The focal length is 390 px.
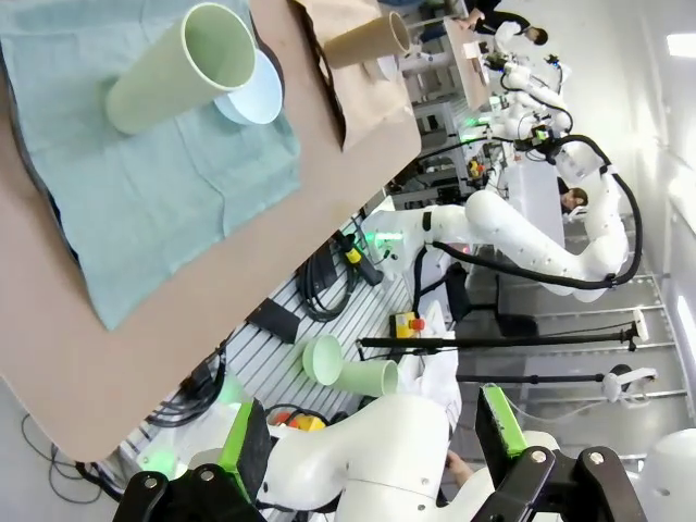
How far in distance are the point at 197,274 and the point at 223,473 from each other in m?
0.397

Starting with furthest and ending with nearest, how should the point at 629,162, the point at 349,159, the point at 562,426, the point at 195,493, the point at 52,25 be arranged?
the point at 629,162, the point at 562,426, the point at 349,159, the point at 52,25, the point at 195,493

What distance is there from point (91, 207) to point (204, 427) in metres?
0.367

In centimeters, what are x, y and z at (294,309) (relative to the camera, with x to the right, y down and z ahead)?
(-11.4, 9.1, 83.6)

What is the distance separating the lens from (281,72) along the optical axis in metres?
0.559

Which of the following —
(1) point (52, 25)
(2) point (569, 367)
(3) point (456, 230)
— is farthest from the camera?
(2) point (569, 367)

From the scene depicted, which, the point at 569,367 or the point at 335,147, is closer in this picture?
the point at 335,147

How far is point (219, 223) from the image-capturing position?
0.482 m

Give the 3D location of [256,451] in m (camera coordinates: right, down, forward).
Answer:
(-0.029, 0.059, 0.115)

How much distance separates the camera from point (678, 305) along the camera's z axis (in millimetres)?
3451

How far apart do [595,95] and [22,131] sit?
19.095 feet

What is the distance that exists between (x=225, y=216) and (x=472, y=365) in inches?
145.28

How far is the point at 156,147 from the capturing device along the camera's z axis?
0.400 m

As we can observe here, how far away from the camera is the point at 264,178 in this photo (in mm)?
538

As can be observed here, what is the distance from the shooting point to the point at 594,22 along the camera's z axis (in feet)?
12.027

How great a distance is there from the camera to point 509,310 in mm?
3184

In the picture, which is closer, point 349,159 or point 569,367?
point 349,159

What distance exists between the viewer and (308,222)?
65.8cm

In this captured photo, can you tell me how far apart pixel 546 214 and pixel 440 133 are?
91.2 cm

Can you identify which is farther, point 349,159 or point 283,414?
point 349,159

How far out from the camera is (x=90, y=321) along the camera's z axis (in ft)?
1.082

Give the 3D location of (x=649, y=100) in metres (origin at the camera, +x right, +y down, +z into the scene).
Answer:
(3.862, -2.125, 3.683)

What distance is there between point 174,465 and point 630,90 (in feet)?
19.124
